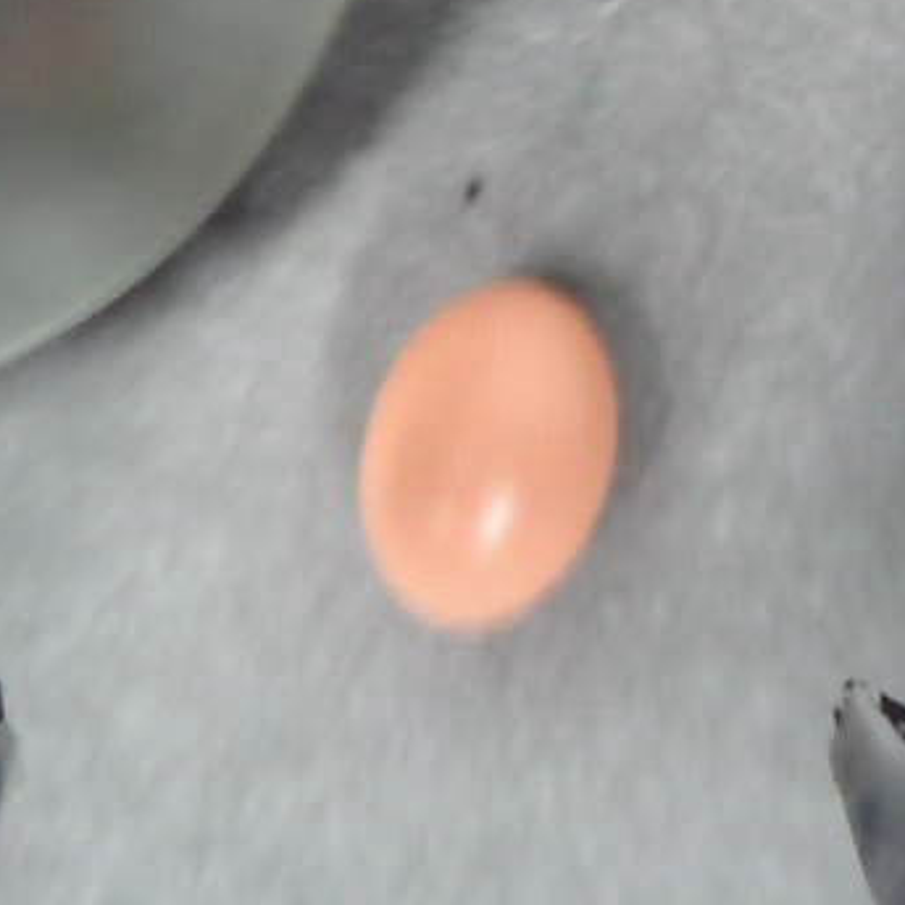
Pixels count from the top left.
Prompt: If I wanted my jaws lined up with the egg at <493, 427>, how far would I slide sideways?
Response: right: 0.011 m

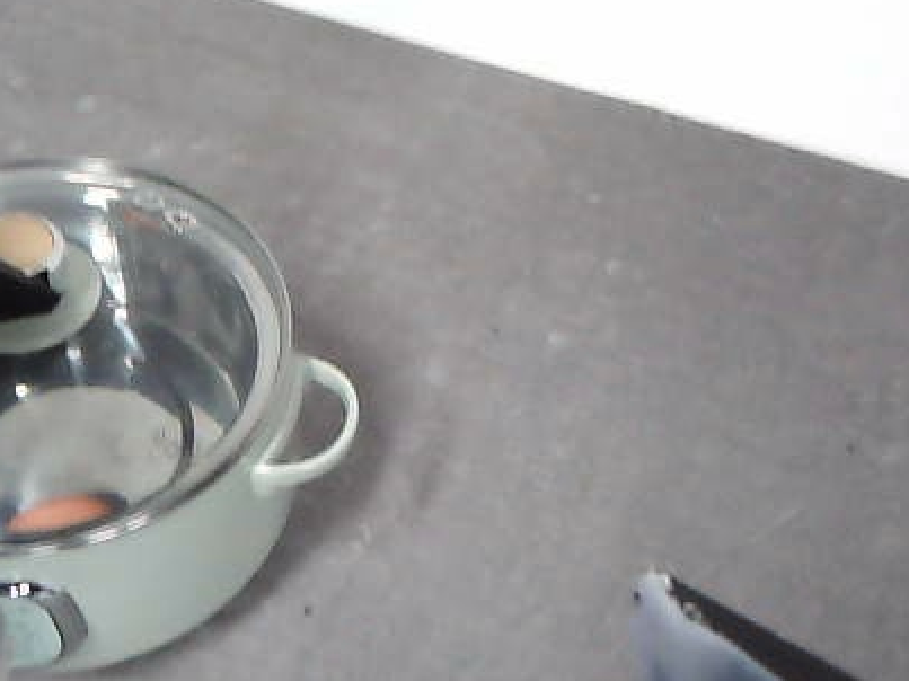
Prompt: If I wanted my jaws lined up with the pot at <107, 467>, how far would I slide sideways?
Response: left: 0.116 m

